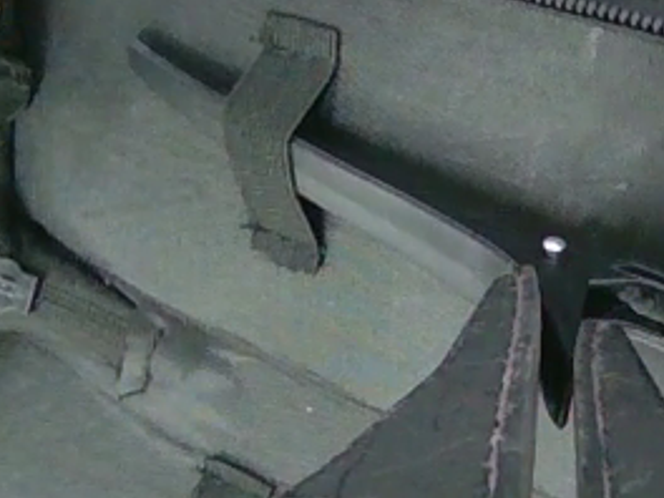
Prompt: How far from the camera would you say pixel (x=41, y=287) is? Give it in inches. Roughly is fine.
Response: 9

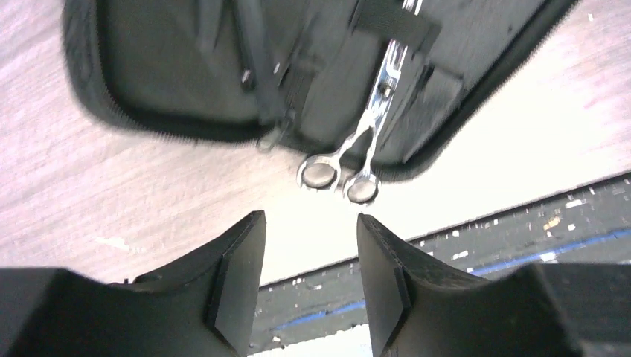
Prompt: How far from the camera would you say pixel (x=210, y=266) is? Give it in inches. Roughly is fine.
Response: 3

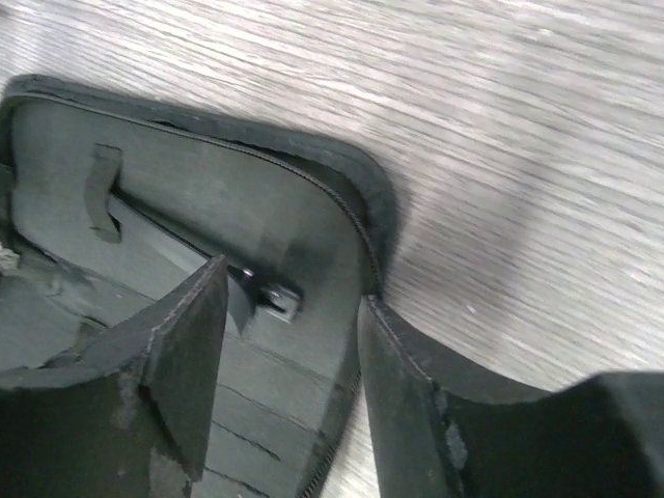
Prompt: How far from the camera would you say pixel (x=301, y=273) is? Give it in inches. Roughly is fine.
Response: 7

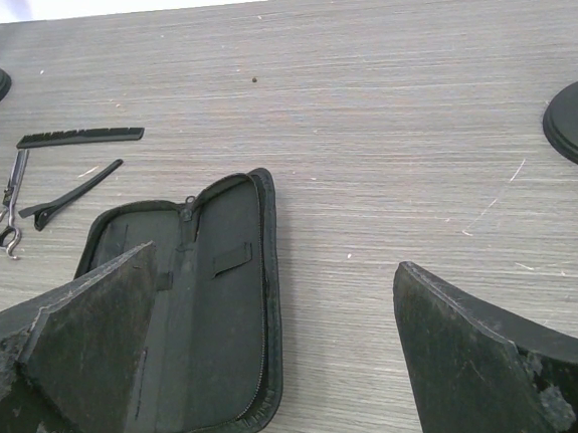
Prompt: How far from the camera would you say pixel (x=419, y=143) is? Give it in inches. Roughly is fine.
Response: 16

